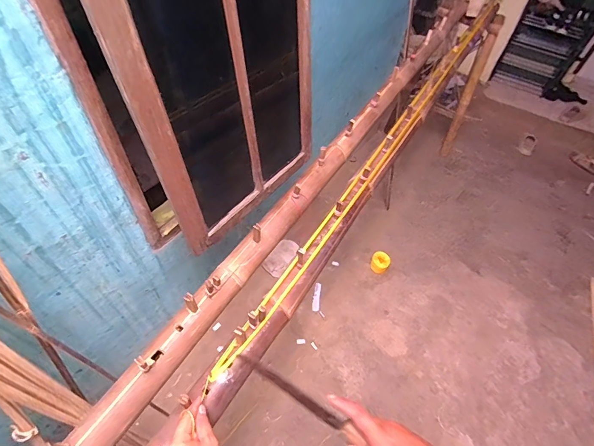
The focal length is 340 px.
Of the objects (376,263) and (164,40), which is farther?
(376,263)

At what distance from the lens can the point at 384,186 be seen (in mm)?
2024

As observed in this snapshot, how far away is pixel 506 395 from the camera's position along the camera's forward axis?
143.7 cm

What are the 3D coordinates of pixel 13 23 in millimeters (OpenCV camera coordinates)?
(-424, -299, 515)

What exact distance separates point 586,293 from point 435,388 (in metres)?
1.039

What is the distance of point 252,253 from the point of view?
736 mm

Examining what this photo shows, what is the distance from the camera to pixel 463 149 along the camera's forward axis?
7.598 feet

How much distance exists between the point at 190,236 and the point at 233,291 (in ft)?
0.992

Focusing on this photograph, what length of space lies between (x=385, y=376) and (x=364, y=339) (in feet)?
0.554

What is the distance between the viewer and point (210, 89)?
1.029 m

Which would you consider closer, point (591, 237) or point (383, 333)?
point (383, 333)

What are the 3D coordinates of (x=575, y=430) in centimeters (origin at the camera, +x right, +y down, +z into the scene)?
(112.9, 83.8, 138.3)

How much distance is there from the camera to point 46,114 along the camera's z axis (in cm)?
61.1

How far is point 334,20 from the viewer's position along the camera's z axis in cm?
122.2

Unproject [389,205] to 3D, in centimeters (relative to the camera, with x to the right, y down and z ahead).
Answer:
(53.2, -9.9, 195.9)

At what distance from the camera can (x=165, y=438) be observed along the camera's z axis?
0.514m

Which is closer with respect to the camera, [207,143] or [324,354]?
[207,143]

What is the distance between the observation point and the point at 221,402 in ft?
1.871

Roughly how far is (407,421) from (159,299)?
1063 millimetres

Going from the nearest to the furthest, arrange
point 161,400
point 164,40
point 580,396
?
point 164,40 → point 161,400 → point 580,396

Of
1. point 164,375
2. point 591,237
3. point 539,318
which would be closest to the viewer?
point 164,375

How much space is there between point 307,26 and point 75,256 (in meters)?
0.829

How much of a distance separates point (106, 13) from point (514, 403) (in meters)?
1.844
